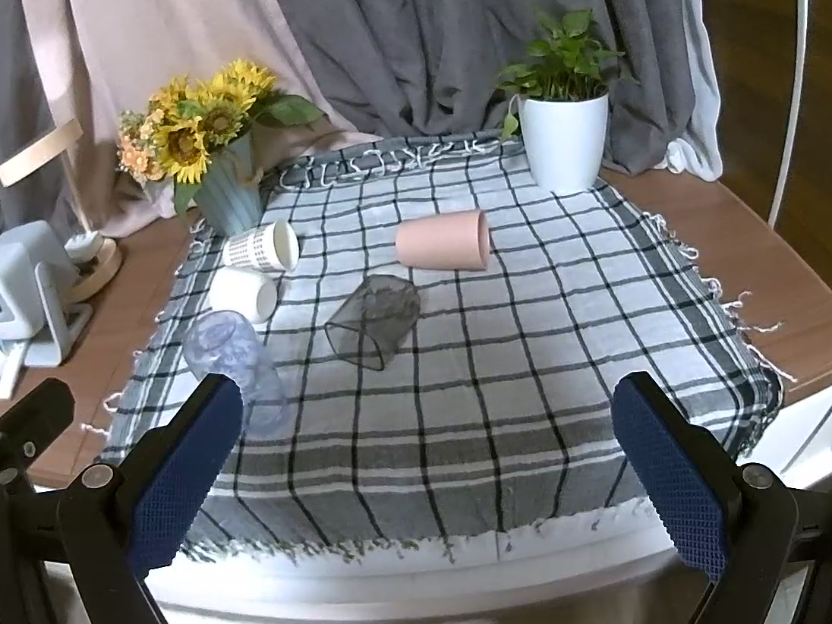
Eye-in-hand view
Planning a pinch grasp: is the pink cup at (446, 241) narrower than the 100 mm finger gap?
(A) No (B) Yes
B
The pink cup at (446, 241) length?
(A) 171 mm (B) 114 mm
B
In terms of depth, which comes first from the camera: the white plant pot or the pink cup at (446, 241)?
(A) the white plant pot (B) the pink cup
B
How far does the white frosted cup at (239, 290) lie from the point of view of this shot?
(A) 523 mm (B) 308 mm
A
